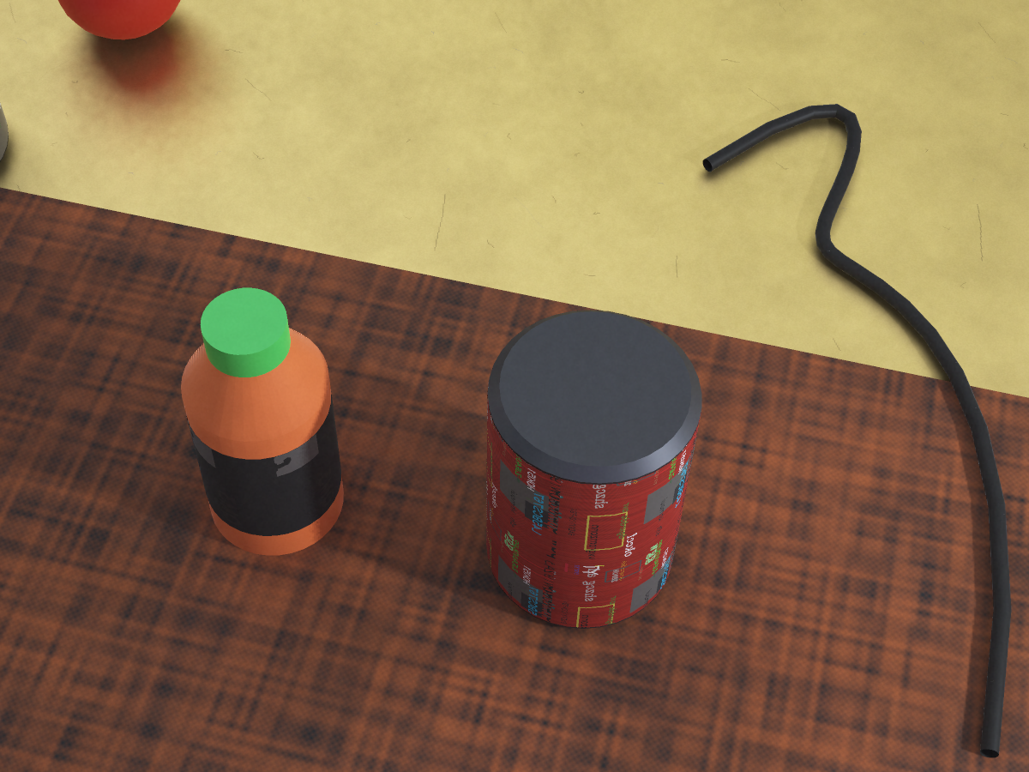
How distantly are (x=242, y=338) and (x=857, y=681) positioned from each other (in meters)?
0.263

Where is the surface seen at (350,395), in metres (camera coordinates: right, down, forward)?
(-0.070, 0.004, 0.683)

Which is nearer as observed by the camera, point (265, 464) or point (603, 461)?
point (603, 461)

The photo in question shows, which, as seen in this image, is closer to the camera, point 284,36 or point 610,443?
point 610,443

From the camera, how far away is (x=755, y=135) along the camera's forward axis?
77.1cm

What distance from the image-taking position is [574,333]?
0.565 metres

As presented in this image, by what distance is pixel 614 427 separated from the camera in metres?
0.541

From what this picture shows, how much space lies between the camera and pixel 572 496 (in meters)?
0.541

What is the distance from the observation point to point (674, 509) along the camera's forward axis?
0.576 metres

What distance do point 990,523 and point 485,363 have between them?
21.9 cm

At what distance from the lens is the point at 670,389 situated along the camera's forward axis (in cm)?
55.1

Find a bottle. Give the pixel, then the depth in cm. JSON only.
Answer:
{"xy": [262, 425], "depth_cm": 57.0}

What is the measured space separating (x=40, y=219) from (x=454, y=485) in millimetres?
241

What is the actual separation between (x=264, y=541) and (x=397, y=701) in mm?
83

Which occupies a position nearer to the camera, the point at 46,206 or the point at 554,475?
the point at 554,475

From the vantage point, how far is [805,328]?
0.710 metres

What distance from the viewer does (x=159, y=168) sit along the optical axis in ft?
2.496

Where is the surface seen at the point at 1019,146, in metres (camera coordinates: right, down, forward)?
(0.245, -0.116, 0.780)
